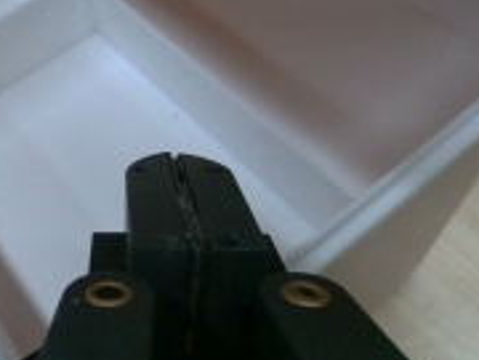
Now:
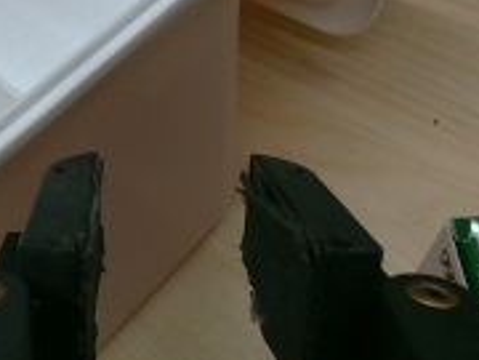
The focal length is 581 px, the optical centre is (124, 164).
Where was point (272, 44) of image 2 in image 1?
hidden
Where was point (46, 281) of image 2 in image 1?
on the gripper
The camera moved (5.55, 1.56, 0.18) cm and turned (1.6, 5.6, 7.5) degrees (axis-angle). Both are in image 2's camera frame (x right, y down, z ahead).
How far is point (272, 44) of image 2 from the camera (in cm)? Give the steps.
Match in image 1: hidden, so can't triangulate
Estimated depth ≈ 28.9 cm
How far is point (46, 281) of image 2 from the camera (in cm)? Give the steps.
Match in image 1: it moves with the camera, so can't triangulate
Estimated depth ≈ 7.4 cm
